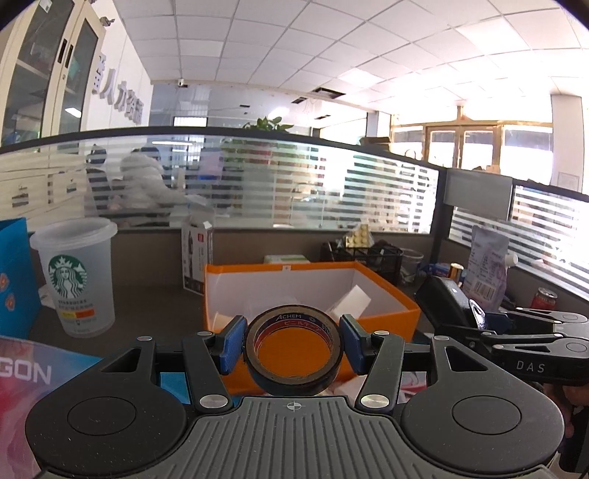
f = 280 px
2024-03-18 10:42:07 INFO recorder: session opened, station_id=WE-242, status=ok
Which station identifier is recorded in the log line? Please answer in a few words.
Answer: WE-242
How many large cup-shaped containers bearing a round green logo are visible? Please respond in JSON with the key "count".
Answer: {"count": 1}
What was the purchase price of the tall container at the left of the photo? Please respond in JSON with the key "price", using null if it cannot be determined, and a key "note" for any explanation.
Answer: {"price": null, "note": "The price cannot be determined from the photo."}
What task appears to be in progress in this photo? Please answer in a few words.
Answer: Apparently handling items around an open box.
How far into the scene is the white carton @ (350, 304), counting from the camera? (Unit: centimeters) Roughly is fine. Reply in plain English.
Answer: The camera depth at the white carton @ (350, 304) is 38 cm.
